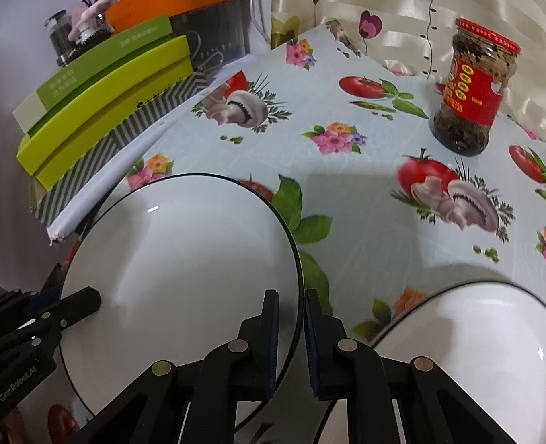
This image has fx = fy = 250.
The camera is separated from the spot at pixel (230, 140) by 9.4 in.
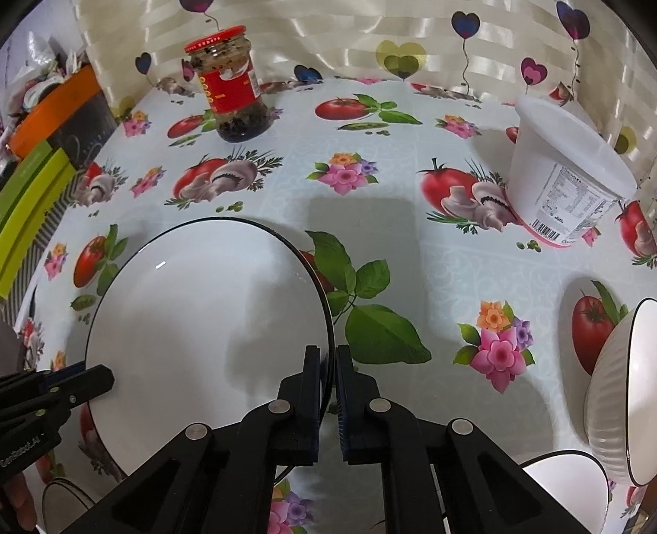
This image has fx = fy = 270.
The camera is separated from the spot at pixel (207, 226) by 6.7 in.
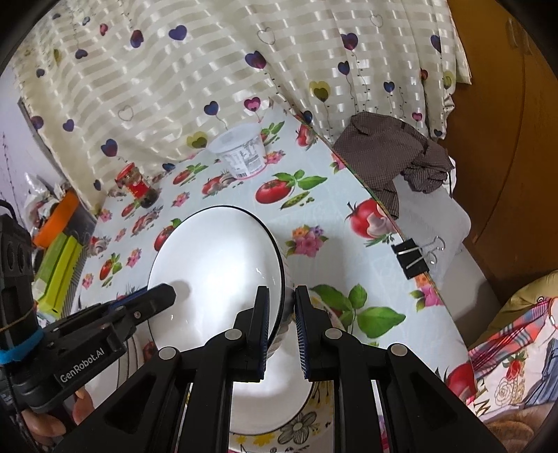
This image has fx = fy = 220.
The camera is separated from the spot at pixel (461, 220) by 19.2 in.
